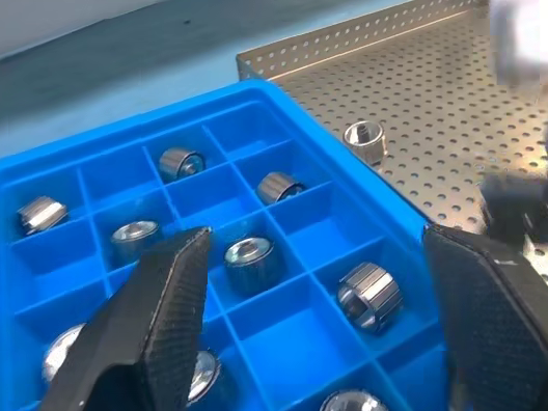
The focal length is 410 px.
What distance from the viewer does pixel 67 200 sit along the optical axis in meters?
0.301

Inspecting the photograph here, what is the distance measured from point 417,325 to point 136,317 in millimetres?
189

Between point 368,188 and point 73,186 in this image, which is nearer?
point 368,188

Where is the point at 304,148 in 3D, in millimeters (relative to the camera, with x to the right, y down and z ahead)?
(21, -40, 288)

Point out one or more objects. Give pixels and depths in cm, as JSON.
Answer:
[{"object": "metal rollers", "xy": [250, 256], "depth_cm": 23.9}, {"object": "single roller", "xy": [364, 138], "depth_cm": 36.3}]

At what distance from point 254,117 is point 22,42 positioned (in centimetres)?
42.4

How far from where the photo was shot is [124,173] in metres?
0.311

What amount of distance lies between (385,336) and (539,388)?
164 mm

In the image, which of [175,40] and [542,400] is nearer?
[542,400]

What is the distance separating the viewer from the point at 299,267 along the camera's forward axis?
0.766ft

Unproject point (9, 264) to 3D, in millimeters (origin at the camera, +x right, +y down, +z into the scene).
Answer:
(-157, 35, 237)

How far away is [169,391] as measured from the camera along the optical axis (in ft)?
0.227

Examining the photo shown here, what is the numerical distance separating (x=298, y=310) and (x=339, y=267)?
3.5 centimetres

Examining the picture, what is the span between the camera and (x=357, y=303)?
0.217m

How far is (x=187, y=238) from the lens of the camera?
9.0cm

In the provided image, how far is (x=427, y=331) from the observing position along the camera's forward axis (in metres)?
0.201

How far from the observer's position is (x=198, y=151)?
329 mm

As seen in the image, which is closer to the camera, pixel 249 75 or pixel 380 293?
pixel 380 293
